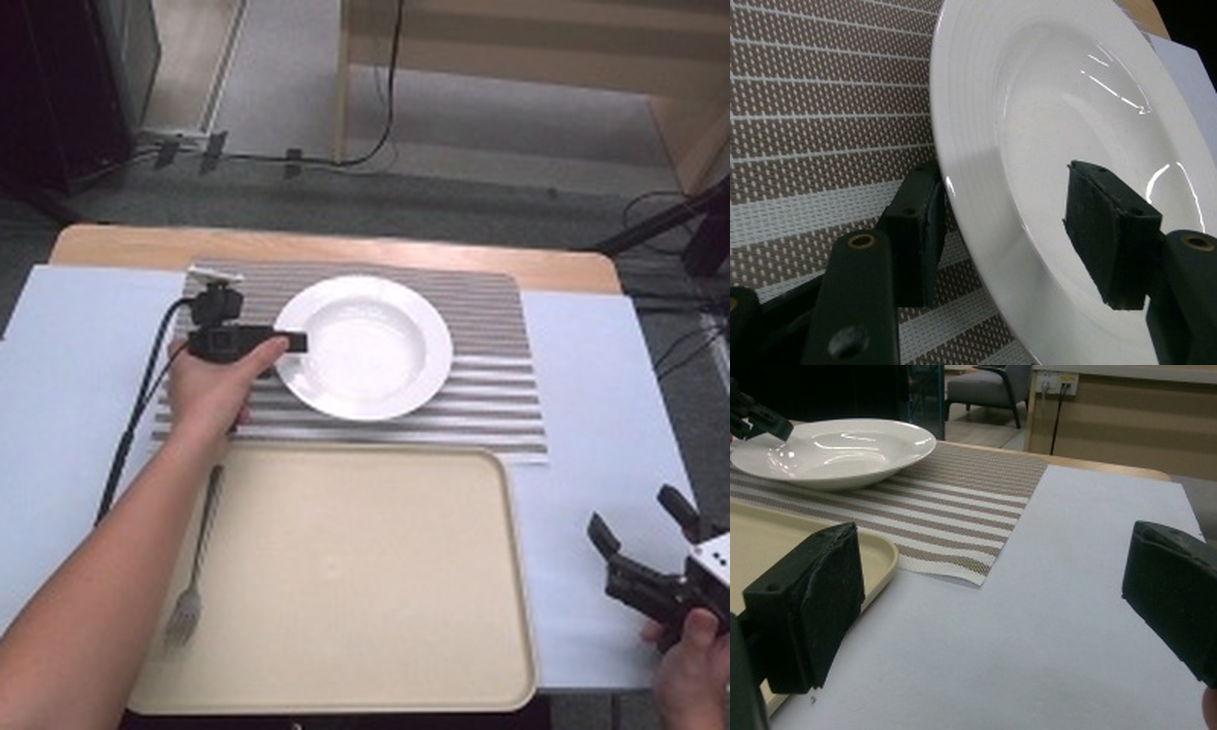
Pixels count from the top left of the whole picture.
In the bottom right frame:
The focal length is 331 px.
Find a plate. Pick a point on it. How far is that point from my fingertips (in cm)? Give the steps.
Where the fingertips would meet: pixel (996, 572), depth ≈ 11.2 cm
Plate: pixel (834, 449), depth ≈ 42.4 cm
Forward = object depth - fingertip depth = 42.4 - 11.2 = 31.2 cm
Right of the fingertips ≈ -18.3 cm
Down from the fingertips ≈ -13.6 cm
Total distance = √(forward² + right² + down²) = √(31.2² + (-18.3)² + (-13.6)²) = 38.6 cm
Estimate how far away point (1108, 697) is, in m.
0.16
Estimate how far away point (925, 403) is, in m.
1.83
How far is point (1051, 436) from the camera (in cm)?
147.4
